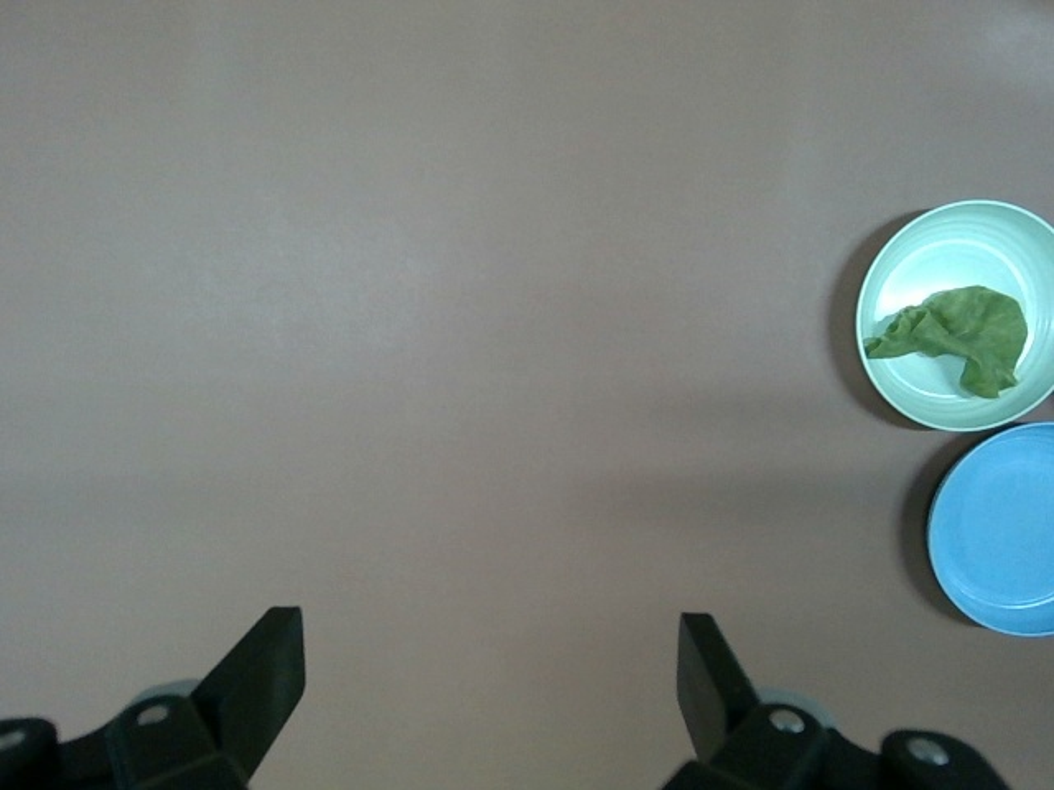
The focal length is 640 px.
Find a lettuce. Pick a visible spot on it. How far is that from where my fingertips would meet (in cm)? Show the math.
Where the fingertips would meet: at (492, 643), depth ≈ 16.4 cm
Lettuce: at (964, 334), depth ≈ 55.5 cm
Forward = object depth - fingertip depth = 55.5 - 16.4 = 39.1 cm
Right of the fingertips ≈ 38.9 cm
Down from the fingertips ≈ -12.1 cm
Straight-line distance = √(forward² + right² + down²) = √(39.1² + 38.9² + (-12.1)²) = 56.5 cm
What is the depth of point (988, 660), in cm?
60.7
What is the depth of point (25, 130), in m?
0.550
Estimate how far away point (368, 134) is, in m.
0.553
